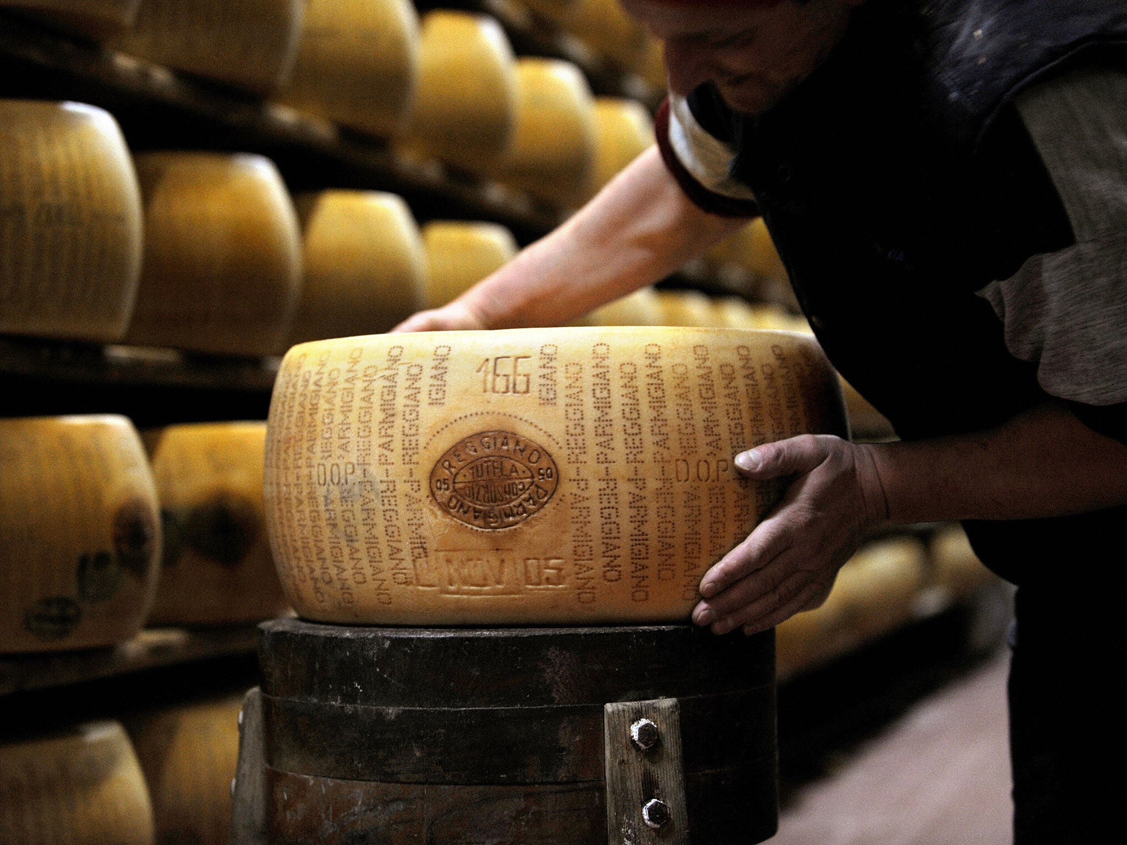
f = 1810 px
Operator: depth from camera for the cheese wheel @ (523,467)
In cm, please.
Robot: It's 131.5 cm away.
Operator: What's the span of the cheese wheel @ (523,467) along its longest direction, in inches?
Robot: About 16.9 in.
